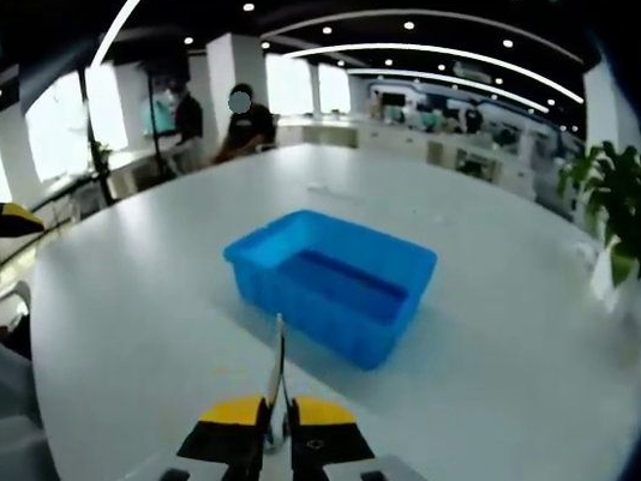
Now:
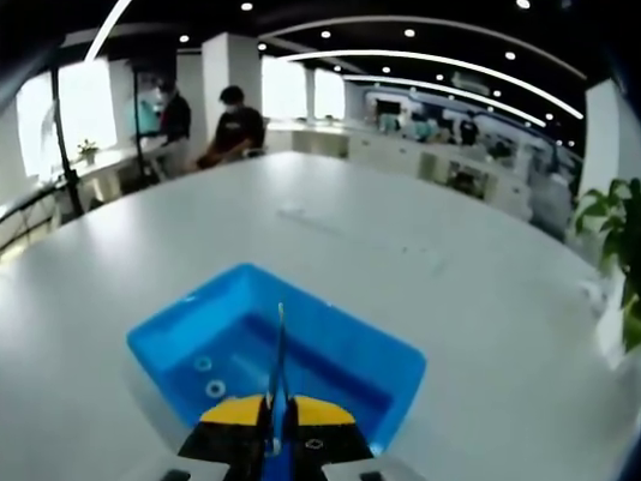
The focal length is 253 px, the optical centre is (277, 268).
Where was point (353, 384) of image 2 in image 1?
[385, 288]
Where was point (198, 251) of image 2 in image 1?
[246, 216]
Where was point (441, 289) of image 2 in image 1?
[444, 237]
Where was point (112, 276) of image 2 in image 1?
[171, 238]
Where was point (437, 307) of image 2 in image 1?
[442, 248]
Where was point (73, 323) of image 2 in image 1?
[141, 272]
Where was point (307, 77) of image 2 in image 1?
[312, 73]
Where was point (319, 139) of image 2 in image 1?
[328, 133]
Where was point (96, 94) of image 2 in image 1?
[105, 98]
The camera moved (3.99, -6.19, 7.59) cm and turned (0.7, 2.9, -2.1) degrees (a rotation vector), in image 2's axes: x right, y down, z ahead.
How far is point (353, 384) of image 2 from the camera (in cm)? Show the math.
In image 1: (385, 288)
Lens distortion: too large to triangulate
Estimated depth: about 17.5 cm
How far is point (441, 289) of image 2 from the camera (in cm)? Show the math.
In image 1: (444, 237)
Lens distortion: too large to triangulate
Estimated depth: about 26.8 cm
